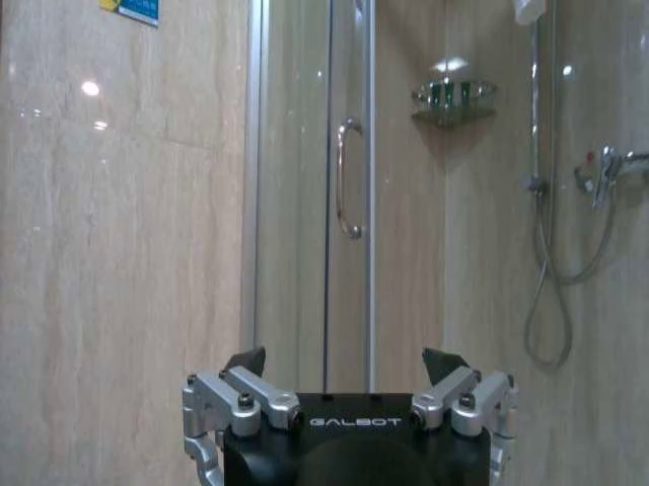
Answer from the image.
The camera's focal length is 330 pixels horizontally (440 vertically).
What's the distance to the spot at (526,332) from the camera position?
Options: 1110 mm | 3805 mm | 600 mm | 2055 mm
1110 mm
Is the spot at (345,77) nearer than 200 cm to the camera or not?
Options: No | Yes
Yes
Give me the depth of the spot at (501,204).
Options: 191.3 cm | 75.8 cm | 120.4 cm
120.4 cm
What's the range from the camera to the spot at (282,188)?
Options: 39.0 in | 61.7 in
39.0 in
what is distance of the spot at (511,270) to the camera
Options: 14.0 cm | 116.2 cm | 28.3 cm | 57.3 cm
116.2 cm
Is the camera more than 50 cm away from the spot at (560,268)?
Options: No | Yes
Yes
